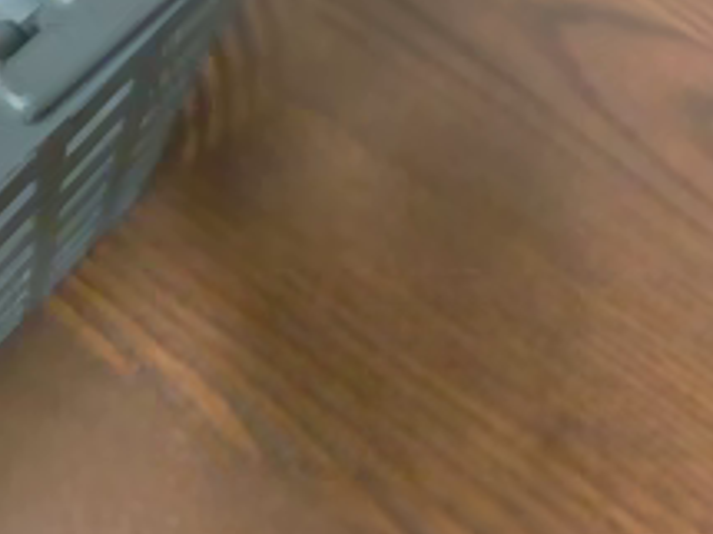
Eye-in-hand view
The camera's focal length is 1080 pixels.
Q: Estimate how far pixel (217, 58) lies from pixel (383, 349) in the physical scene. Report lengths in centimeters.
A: 14.9 centimeters.
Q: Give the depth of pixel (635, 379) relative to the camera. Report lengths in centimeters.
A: 47.5 centimeters.
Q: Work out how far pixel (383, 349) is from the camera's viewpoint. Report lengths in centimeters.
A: 45.2 centimeters.
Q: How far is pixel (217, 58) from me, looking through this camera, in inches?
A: 18.9 inches.
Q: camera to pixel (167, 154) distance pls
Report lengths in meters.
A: 0.456 meters.
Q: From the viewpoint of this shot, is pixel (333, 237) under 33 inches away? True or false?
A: True.
